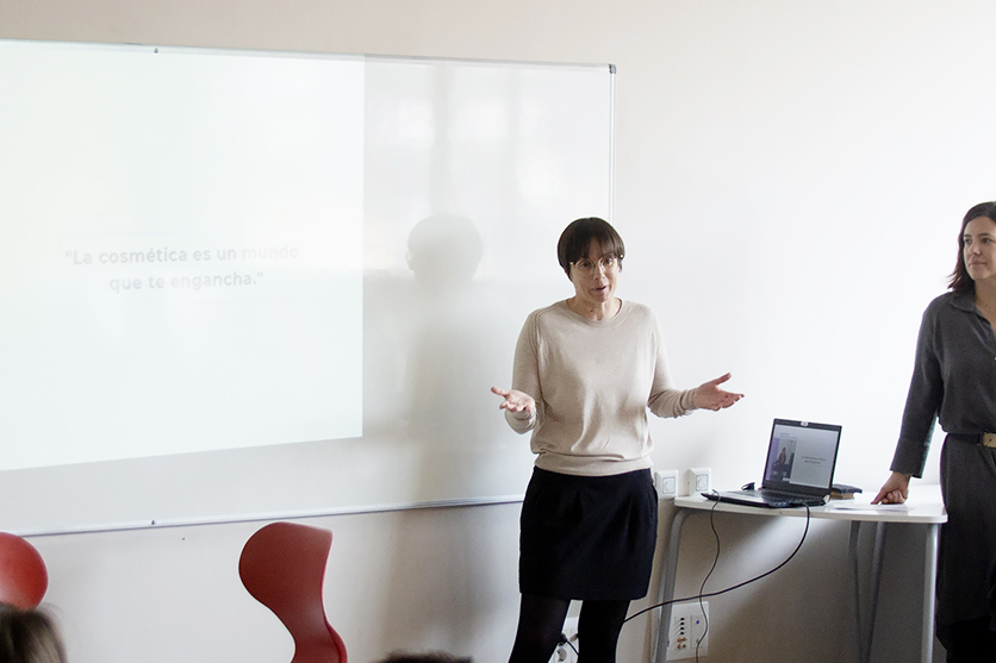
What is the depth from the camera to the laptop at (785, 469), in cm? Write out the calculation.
Opposite edges: (710, 492), (831, 492)
True size across the line of sight ≈ 36.7 cm
Size in the image = 831 - 710 = 121 px
Focal length ≈ 1400 px
Depth = focal length × true size / size in the image = 1400 × 36.7 / 121 = 424.6 cm
